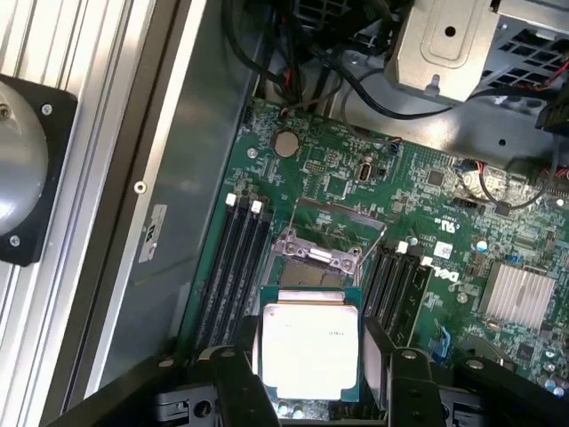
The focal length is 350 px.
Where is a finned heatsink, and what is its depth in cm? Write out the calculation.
Position in the image: (518, 293)
Edge pixels: (491, 289), (548, 305)
Size in the image = √((548 - 491)² + (305 - 289)²) = 59 px
Real size ≈ 4.5 cm
Distance = focal length × real size / size in the image = 350 × 4.5 / 59 = 26.7 cm
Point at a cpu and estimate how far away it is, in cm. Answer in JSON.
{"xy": [309, 350], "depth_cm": 13.7}
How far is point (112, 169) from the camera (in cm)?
13.4
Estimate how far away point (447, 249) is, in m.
0.281
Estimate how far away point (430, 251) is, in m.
0.282
